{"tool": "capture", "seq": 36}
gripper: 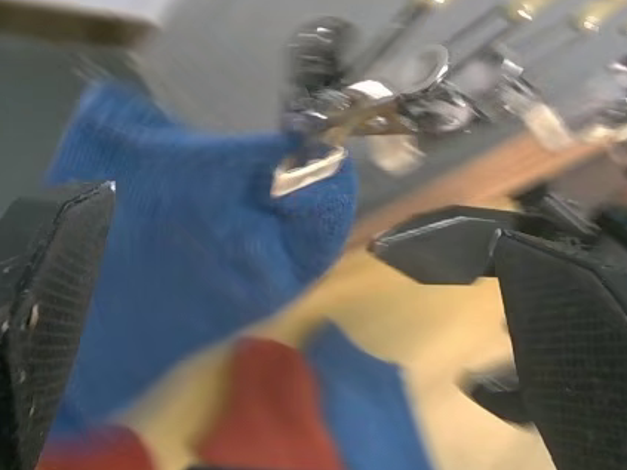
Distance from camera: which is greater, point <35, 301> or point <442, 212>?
point <442, 212>

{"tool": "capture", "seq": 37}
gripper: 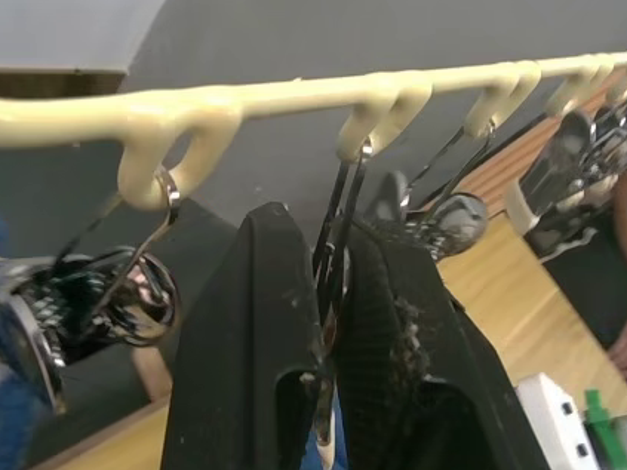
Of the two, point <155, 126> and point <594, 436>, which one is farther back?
point <594, 436>

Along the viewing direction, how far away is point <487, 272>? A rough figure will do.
0.53 m

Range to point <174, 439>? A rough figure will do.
0.06 m

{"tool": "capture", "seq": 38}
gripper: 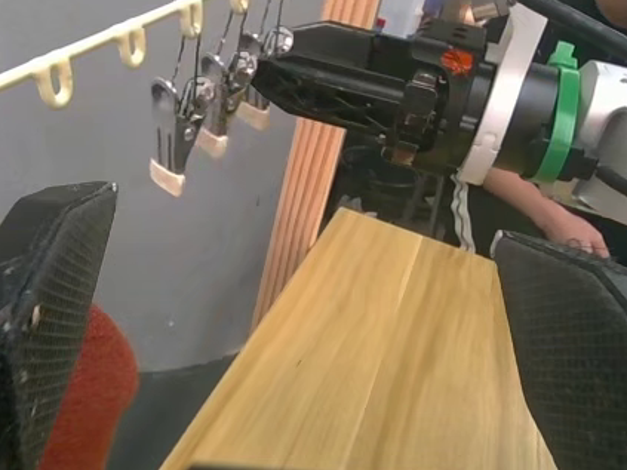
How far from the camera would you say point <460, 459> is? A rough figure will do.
0.39 m

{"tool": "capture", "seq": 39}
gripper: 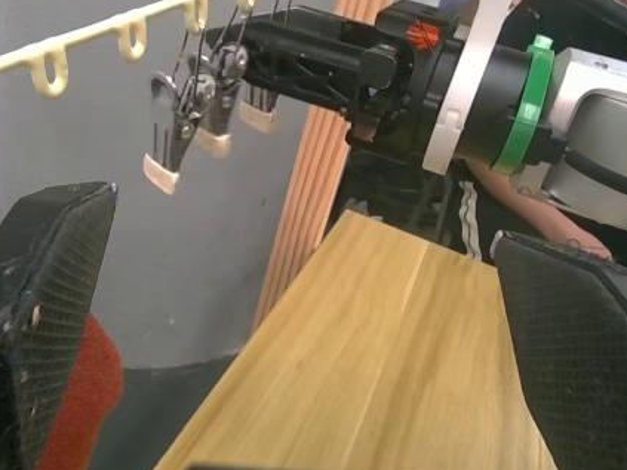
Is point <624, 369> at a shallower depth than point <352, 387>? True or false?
true

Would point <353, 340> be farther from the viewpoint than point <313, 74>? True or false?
true

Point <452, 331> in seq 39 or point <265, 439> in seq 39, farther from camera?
point <452, 331> in seq 39

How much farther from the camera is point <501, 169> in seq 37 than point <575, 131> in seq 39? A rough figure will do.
0.42 m

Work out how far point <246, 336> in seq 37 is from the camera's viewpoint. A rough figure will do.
0.07 m

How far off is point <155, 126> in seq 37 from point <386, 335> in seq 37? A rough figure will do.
0.04 m

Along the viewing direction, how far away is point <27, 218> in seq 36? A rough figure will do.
0.08 m

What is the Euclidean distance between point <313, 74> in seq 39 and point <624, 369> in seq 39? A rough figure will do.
0.16 m

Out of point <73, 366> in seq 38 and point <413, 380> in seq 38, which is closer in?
point <73, 366> in seq 38

